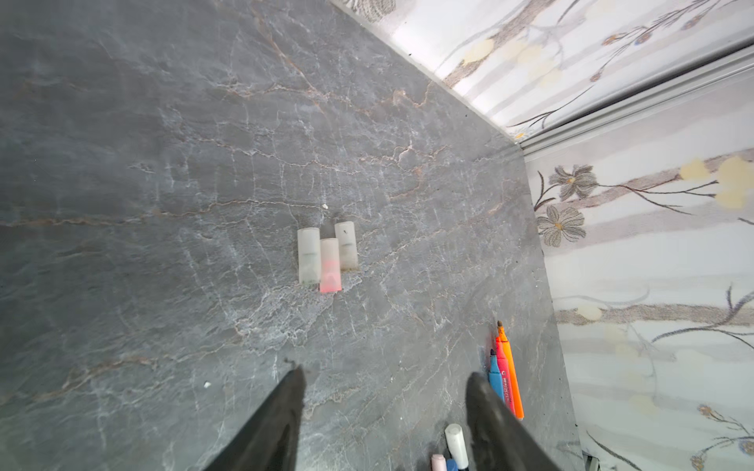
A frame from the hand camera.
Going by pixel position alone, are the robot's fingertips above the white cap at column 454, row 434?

yes

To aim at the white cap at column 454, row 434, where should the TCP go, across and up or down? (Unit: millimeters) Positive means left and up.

(-67, -187)

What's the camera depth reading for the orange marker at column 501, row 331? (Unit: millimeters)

368

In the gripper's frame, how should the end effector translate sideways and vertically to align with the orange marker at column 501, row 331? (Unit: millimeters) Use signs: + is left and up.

(-165, -192)

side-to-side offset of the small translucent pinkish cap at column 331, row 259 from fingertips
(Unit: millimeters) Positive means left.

36

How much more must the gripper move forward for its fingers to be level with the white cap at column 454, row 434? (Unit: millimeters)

83

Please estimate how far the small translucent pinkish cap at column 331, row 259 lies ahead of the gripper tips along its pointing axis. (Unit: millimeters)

98

